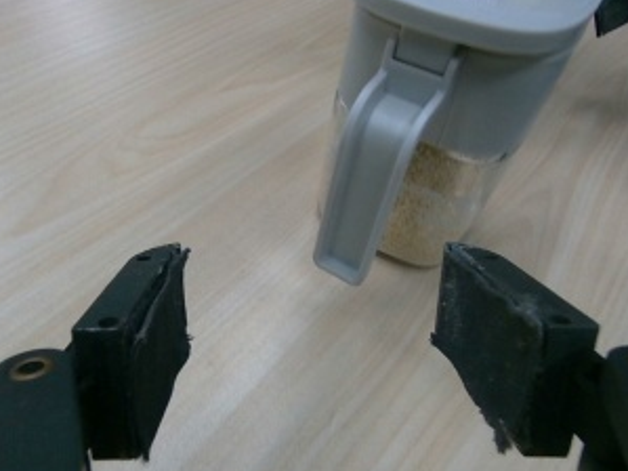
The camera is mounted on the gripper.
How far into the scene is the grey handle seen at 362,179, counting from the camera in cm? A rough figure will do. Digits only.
15
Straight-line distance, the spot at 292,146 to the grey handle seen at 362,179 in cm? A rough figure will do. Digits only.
12
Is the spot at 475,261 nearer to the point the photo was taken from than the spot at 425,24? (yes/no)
yes
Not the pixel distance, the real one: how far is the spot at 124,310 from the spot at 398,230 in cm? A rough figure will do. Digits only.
14
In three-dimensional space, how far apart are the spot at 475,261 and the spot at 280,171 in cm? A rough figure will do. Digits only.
17
